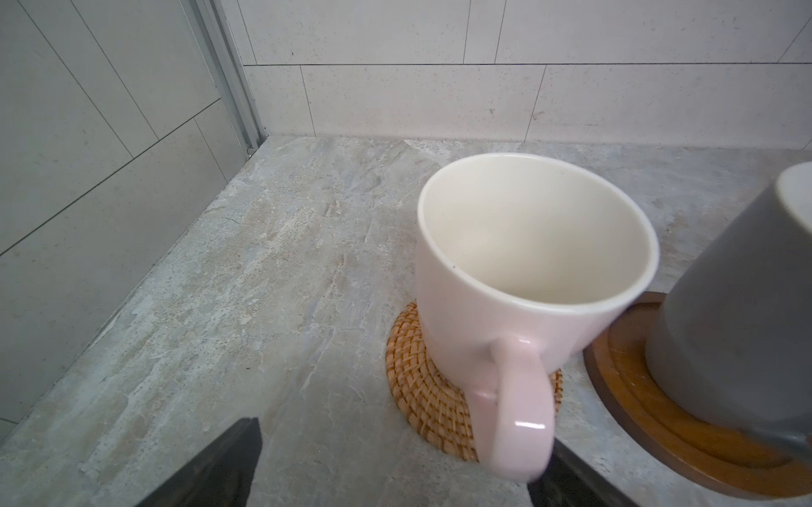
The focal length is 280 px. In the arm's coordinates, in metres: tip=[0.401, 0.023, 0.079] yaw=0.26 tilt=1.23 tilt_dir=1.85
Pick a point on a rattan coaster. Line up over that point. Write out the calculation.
Rattan coaster: at (418, 385)
Going straight down, the gripper lands at: (397, 480)
Gap right in the picture ≈ 0.014 m
Gap up in the picture ≈ 0.043 m
Picture right, in the arm's axes = (cos(yaw), sin(yaw)) = (cos(0.26), sin(0.26)) = (0.966, 0.257)
Picture up, in the arm's axes = (-sin(yaw), cos(yaw)) = (-0.257, 0.966)
Move = gap right · picture right + gap up · picture up = 0.014 · (0.966, 0.257) + 0.043 · (-0.257, 0.966) = (0.002, 0.045) m
Goal = tip + move = (0.401, 0.023) + (0.002, 0.045) = (0.403, 0.068) m
Length of the move = √(0.002² + 0.045²) = 0.045 m
Lined up before the move (within 0.02 m)? 0.045 ≥ 0.02, so no
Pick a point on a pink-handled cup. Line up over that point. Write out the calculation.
Pink-handled cup: at (527, 245)
Going straight down, the gripper lands at: (397, 480)
Gap right in the picture ≈ 0.067 m
Gap up in the picture ≈ 0.074 m
Picture right, in the arm's axes = (cos(yaw), sin(yaw)) = (cos(0.26), sin(0.26)) = (0.966, 0.257)
Picture up, in the arm's axes = (-sin(yaw), cos(yaw)) = (-0.257, 0.966)
Move = gap right · picture right + gap up · picture up = 0.067 · (0.966, 0.257) + 0.074 · (-0.257, 0.966) = (0.046, 0.089) m
Goal = tip + move = (0.401, 0.023) + (0.046, 0.089) = (0.447, 0.112) m
Length of the move = √(0.046² + 0.089²) = 0.100 m
Lined up before the move (within 0.02 m)? 0.100 ≥ 0.02, so no
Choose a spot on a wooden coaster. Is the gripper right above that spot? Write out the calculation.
Wooden coaster: at (637, 395)
Going straight down, the gripper lands at: (397, 480)
Gap right in the picture ≈ 0.137 m
Gap up in the picture ≈ 0.034 m
Picture right, in the arm's axes = (cos(yaw), sin(yaw)) = (cos(0.26), sin(0.26)) = (0.966, 0.257)
Picture up, in the arm's axes = (-sin(yaw), cos(yaw)) = (-0.257, 0.966)
Move = gap right · picture right + gap up · picture up = 0.137 · (0.966, 0.257) + 0.034 · (-0.257, 0.966) = (0.124, 0.068) m
Goal = tip + move = (0.401, 0.023) + (0.124, 0.068) = (0.525, 0.091) m
Length of the move = √(0.124² + 0.068²) = 0.141 m
Lined up (within 0.02 m)? 0.141 ≥ 0.02, so no
